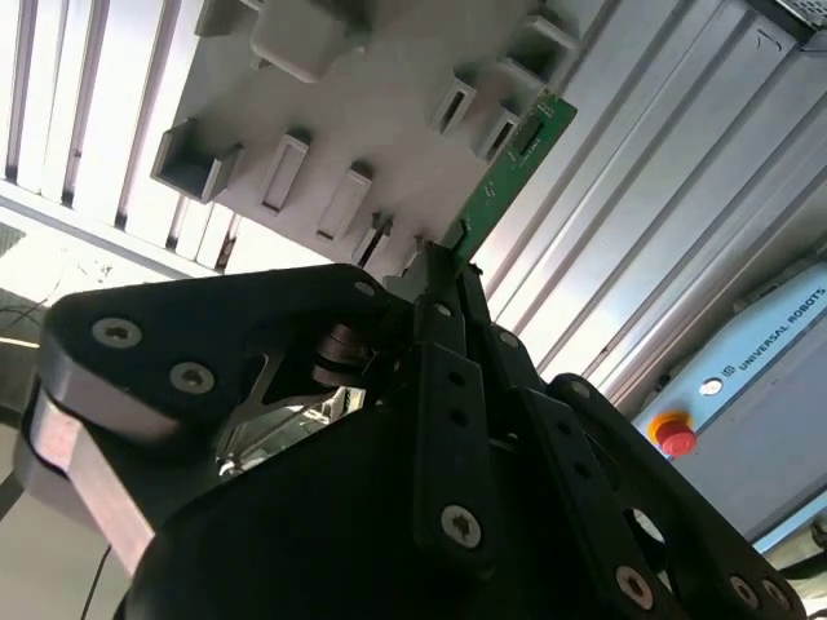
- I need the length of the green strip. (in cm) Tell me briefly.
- 5.5 cm or so.
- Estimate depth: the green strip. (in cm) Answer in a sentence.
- I'd estimate 14.9 cm.
